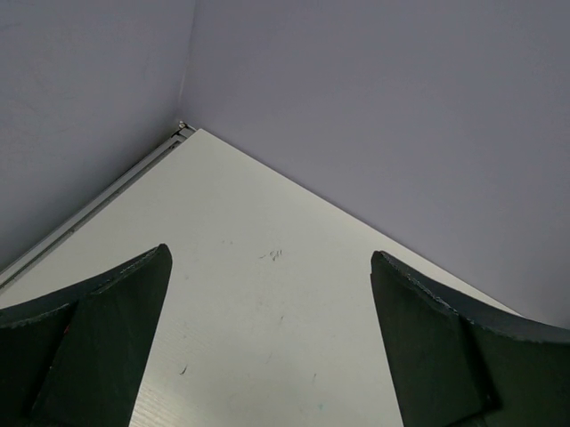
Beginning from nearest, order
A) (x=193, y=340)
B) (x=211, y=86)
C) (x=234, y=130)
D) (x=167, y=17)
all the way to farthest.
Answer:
(x=193, y=340), (x=167, y=17), (x=211, y=86), (x=234, y=130)

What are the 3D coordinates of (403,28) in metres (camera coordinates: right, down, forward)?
(0.157, -0.245, 0.451)

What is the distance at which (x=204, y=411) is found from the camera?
1.271 ft

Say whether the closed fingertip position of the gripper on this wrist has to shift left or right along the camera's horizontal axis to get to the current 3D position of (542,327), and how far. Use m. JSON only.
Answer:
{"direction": "right", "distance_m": 0.062}

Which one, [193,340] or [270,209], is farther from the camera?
[270,209]

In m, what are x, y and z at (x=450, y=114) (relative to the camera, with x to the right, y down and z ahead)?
(0.238, -0.145, 0.495)

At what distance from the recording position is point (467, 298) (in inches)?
3.72

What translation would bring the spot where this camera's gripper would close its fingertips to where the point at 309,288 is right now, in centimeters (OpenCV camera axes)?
(4.6, 9.5, 38.8)

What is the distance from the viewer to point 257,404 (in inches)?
16.18

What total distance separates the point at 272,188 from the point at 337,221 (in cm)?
13.5

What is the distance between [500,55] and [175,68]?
47.7 cm

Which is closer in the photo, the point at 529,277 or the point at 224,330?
the point at 224,330

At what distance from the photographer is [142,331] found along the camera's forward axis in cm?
12.1

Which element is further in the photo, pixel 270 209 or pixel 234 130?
pixel 234 130

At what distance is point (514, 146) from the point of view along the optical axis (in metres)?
0.49

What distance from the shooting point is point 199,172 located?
0.61 meters

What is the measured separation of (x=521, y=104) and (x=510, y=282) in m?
0.34

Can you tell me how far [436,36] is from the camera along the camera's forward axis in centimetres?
44.2

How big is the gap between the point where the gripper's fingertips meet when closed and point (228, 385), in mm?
328

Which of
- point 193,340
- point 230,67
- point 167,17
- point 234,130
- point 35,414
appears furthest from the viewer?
point 234,130

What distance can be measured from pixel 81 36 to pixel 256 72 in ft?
0.88

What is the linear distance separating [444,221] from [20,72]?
618 mm

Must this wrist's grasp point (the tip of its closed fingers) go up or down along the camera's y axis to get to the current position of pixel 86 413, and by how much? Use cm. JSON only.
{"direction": "down", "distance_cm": 3.3}

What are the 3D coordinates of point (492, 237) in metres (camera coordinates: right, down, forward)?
(0.359, 0.038, 0.592)

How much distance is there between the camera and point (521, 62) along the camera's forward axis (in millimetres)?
427

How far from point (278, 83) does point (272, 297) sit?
339 mm

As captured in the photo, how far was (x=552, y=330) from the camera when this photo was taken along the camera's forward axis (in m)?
0.07
